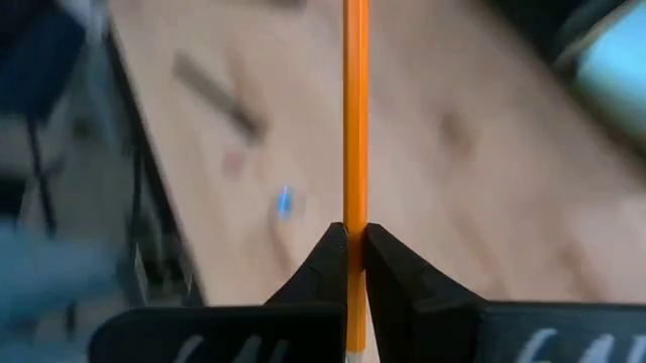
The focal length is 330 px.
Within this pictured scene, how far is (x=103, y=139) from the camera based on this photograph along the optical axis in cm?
157.2

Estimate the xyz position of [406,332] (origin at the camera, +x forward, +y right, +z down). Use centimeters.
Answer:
(6.1, 1.5, 2.8)

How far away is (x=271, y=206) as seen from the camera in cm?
27.7

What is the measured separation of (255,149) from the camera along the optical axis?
29.0cm

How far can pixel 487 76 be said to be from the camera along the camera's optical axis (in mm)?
228

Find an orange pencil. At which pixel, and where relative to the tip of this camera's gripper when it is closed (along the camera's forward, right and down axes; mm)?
(354,120), offset (-14, -3, -36)

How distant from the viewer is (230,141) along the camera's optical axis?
0.30 metres

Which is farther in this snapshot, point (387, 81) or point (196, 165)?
point (196, 165)

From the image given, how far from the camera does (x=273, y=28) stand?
11.78 inches

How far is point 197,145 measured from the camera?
31.4 centimetres

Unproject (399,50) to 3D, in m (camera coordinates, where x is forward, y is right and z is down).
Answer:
(0.253, 0.055, -0.102)

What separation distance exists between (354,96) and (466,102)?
0.17 meters

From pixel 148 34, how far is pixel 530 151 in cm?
39.0

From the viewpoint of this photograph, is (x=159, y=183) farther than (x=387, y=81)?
Yes

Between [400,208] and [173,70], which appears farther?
[173,70]

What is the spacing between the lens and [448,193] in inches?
8.96

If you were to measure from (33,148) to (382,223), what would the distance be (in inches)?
90.70

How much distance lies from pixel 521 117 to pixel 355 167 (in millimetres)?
174
